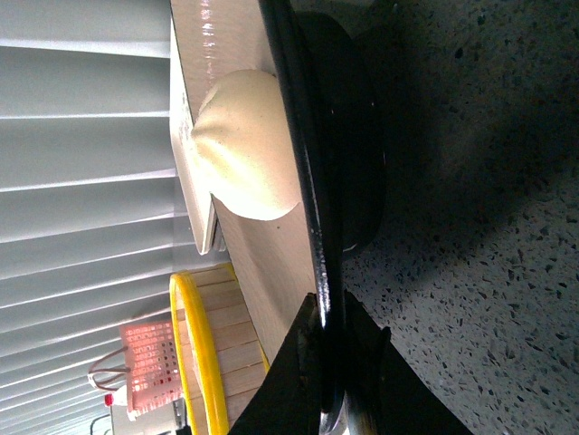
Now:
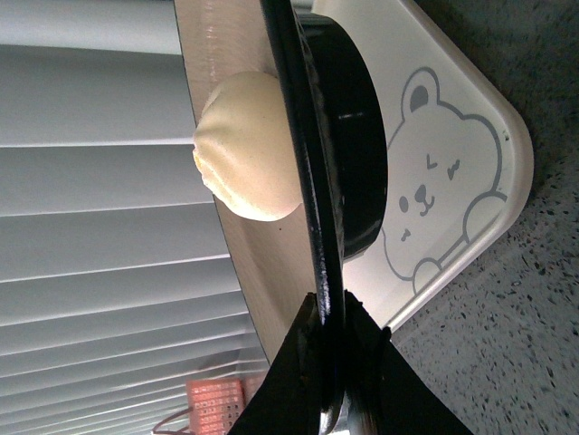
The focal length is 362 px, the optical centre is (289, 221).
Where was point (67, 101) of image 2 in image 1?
out of view
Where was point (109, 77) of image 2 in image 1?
out of view
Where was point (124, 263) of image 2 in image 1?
[42, 179]
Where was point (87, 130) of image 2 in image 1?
out of view
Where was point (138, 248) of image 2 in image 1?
[55, 164]
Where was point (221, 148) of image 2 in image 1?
moved
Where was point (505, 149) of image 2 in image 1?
out of view
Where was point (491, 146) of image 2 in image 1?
out of view
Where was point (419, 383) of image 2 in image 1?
on the gripper
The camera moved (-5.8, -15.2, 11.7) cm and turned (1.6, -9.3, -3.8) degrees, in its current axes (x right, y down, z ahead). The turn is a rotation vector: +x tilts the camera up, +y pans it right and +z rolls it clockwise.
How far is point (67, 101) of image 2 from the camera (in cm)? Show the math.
Same point in image 1: out of view, so can't triangulate
Estimated depth ≈ 35.1 cm
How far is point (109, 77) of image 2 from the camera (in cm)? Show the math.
Same point in image 1: out of view, so can't triangulate
Estimated depth ≈ 35.7 cm
